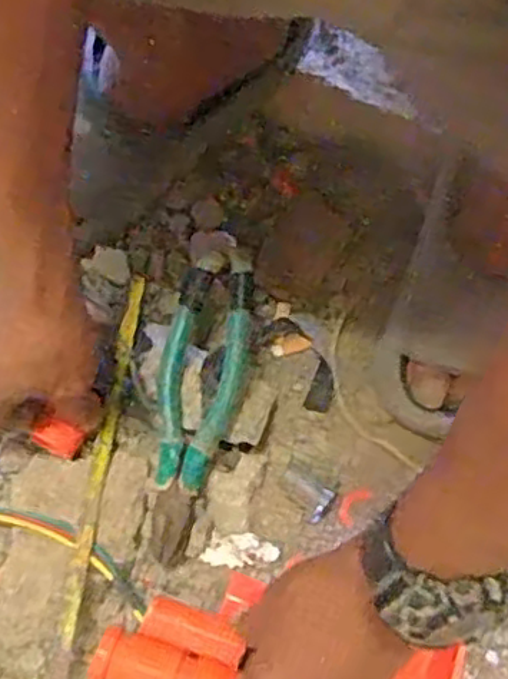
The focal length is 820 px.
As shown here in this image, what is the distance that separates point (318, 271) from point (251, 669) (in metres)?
0.322

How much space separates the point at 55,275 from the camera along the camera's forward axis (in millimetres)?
445

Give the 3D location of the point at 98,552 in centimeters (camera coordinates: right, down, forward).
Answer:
(-10.4, 14.2, 54.4)

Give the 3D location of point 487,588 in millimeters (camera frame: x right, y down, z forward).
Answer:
(101, 107, 341)

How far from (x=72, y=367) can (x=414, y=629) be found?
24.9 cm

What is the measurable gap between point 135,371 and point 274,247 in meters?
0.147

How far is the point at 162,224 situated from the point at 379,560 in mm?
356

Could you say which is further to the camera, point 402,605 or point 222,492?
point 222,492

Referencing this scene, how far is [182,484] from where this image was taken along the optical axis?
54.4cm

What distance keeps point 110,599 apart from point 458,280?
33.2cm

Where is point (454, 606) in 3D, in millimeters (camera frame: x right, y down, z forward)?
(86, 114, 337)

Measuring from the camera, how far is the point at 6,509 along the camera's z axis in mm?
562

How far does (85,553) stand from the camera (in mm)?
537

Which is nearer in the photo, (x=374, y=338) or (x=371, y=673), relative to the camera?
(x=371, y=673)

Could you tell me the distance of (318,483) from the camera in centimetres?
57.5

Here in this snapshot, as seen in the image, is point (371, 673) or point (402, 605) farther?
point (371, 673)

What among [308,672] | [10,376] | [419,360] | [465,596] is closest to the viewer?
[465,596]

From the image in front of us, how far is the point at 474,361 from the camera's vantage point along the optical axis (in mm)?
576

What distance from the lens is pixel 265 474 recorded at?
0.577 m

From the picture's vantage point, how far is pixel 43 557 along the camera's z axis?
54.3 centimetres

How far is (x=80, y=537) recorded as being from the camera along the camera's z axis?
1.773 feet

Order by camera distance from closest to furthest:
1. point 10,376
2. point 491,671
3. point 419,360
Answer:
point 10,376
point 491,671
point 419,360

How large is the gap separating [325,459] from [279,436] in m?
0.037
